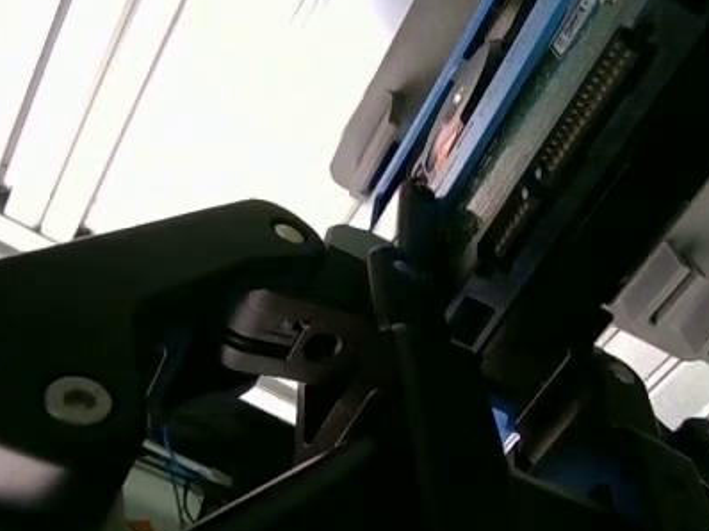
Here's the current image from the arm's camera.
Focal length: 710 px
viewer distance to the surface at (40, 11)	29.5 centimeters
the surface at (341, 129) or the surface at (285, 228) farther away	The surface at (341, 129)
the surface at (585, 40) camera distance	11.6 centimeters
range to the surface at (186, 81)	30.3 centimeters
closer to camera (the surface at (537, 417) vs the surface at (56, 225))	The surface at (537, 417)
